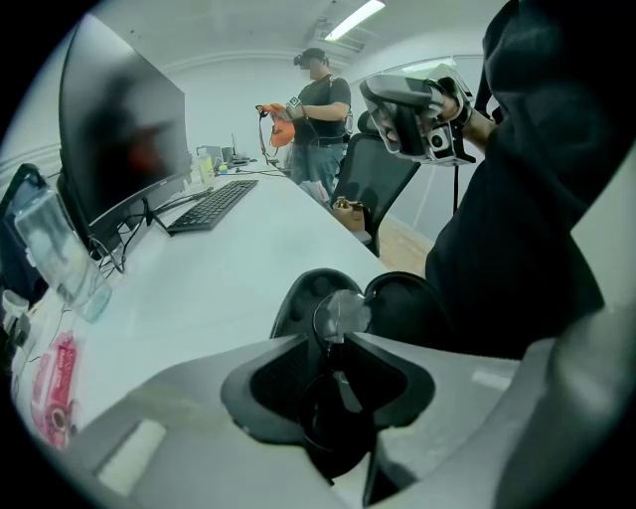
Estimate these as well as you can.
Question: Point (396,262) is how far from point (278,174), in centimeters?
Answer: 123 centimeters

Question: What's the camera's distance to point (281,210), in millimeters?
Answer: 360 millimeters

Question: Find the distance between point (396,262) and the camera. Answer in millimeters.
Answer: 1349 millimeters

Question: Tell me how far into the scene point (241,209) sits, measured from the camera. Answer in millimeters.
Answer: 361 millimeters

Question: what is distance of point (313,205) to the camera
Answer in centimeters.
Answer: 39 centimeters

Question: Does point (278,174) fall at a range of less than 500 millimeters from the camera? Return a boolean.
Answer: false

